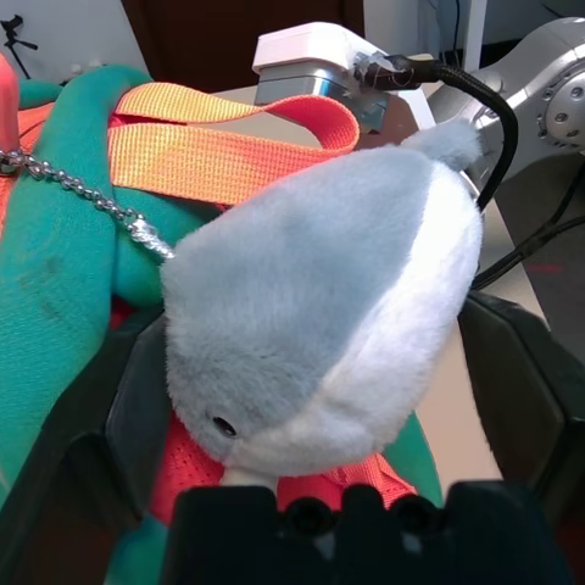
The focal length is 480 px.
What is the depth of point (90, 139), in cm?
13.2
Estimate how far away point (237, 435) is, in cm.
11.2
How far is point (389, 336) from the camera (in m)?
0.104
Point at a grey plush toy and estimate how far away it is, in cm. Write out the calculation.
Pixel: (313, 301)
Endpoints: (169, 366), (475, 268)
Apparent size = √((475 - 169)² + (366 - 268)²) = 321 px
Physical size ≈ 7.4 cm
Depth = focal length · physical size / apparent size = 480 · 7.4 / 321 = 11.1 cm
